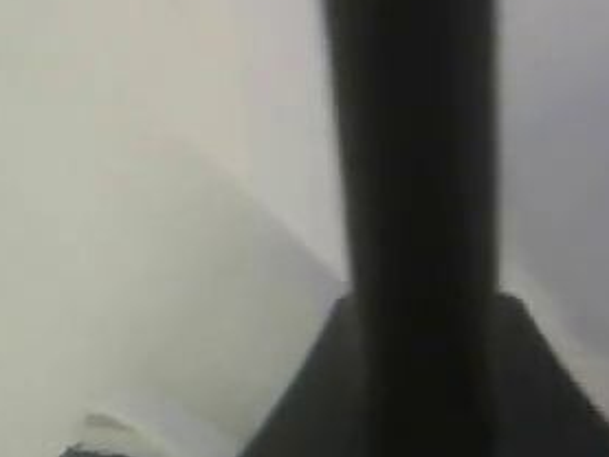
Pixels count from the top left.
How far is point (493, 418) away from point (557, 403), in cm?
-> 0.6 cm
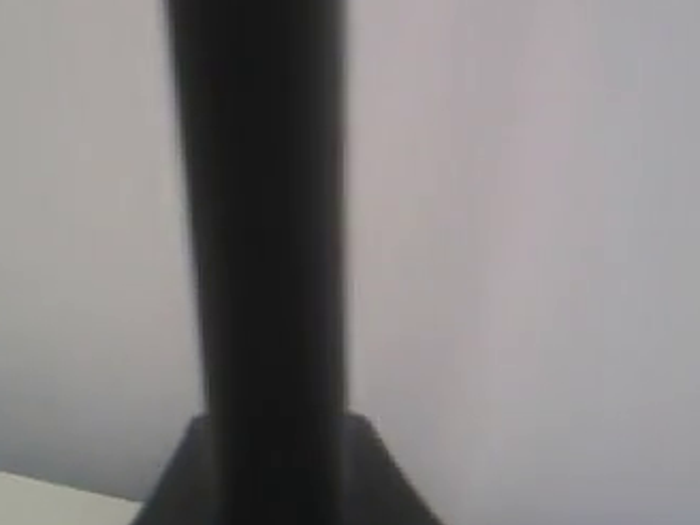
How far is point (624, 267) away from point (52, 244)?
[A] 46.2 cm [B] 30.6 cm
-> [A] 46.2 cm
